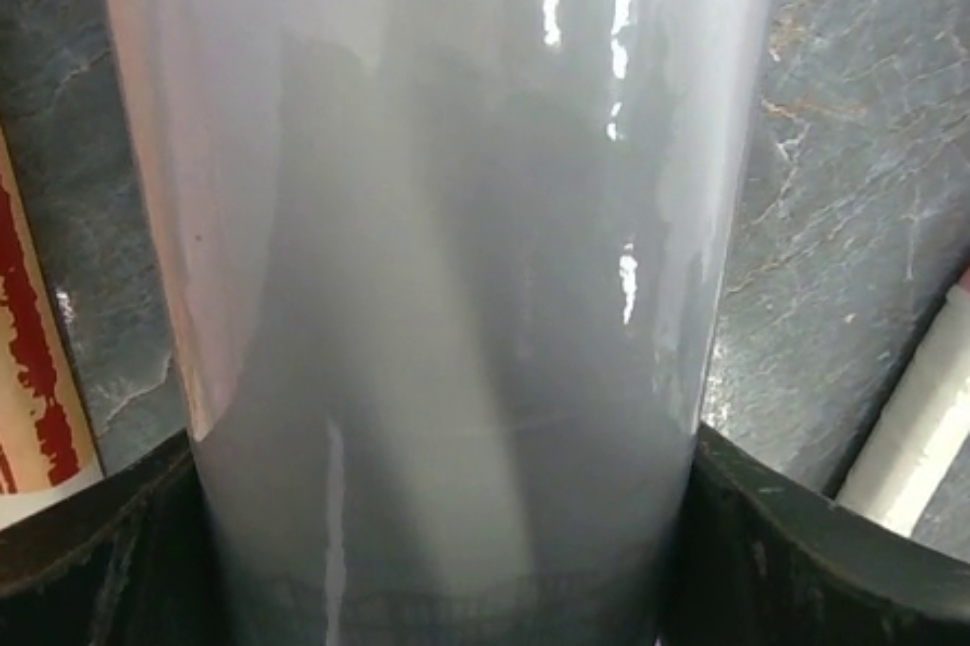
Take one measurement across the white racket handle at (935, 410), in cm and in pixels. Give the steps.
Physical span ≈ 2.5 cm
Endpoints: (897, 389), (969, 429)
Span in pixels = √((969 - 897)² + (429 - 389)²) = 82 px
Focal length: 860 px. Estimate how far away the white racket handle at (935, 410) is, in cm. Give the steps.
Distance from the camera = focal length × physical span / span in pixels = 860 × 2.5 / 82 = 26.2 cm
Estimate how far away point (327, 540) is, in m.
0.091
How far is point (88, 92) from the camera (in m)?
0.151
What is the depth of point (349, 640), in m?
0.097
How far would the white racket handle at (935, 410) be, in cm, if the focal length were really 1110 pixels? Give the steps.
Distance from the camera = focal length × physical span / span in pixels = 1110 × 2.5 / 82 = 33.8 cm
